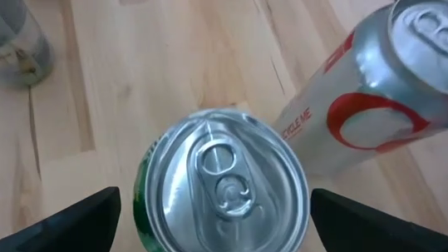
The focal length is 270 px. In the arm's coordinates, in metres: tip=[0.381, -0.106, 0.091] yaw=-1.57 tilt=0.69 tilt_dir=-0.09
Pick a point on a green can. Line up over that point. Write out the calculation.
Green can: pixel (223, 200)
Where the gripper would land: (216, 199)
Error right in the image ≈ -0.002 m
Error up in the image ≈ -0.005 m
Image right, in the arm's axes = (cos(yaw), sin(yaw)) = (cos(-1.57), sin(-1.57)) = (0.001, -1.000)
Image up, in the arm's axes = (-sin(yaw), cos(yaw)) = (1.000, 0.001)
Move = error right × image right + error up × image up = -0.002 × (0.001, -1.000) + (-0.005) × (1.000, 0.001) = (-0.005, 0.002) m
New position = tip + move = (0.381, -0.106) + (-0.005, 0.002) = (0.376, -0.104) m
Length of the move = √((-0.005)² + 0.002²) = 0.005 m
Lined up before moving (within 0.02 m)? 0.005 < 0.02, so yes
